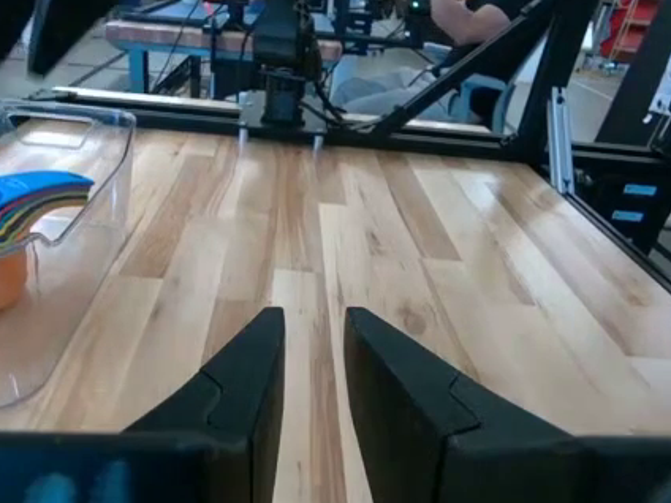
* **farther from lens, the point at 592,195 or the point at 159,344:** the point at 592,195
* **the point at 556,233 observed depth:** 58.8 cm
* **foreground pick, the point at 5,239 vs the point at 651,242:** the point at 5,239
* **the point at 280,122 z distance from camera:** 72.6 cm
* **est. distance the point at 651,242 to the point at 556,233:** 37.4 cm
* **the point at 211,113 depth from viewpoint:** 75.7 cm
